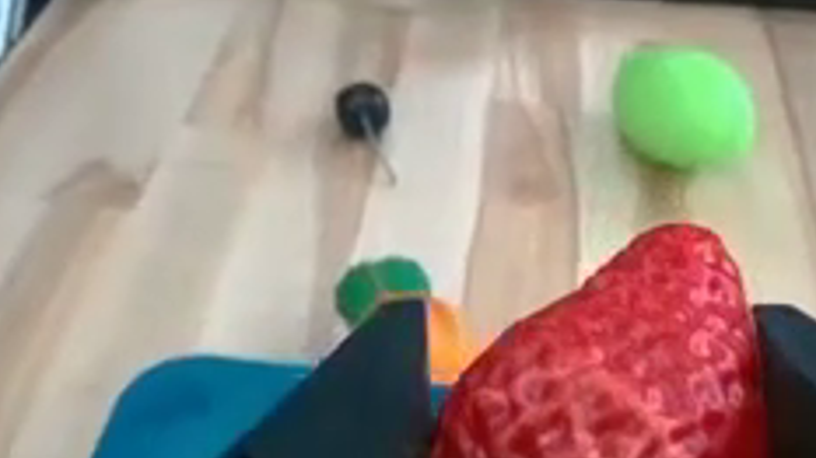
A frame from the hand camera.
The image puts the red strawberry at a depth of 8.7cm.
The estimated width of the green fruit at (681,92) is 5.9cm.
